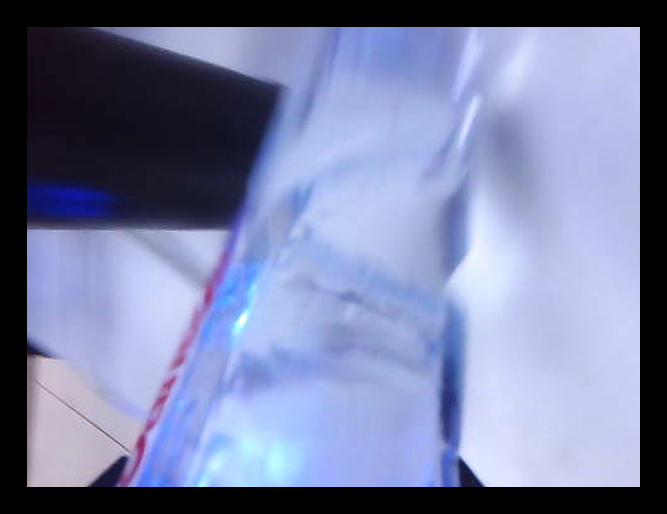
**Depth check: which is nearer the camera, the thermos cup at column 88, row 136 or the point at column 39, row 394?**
The thermos cup at column 88, row 136

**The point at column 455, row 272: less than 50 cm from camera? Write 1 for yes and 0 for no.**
1

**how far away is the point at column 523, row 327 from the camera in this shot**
19.8 cm

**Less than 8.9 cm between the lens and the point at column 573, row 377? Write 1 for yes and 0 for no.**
0

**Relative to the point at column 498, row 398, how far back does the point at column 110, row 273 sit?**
14.6 cm

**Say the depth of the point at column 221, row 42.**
27.9 cm

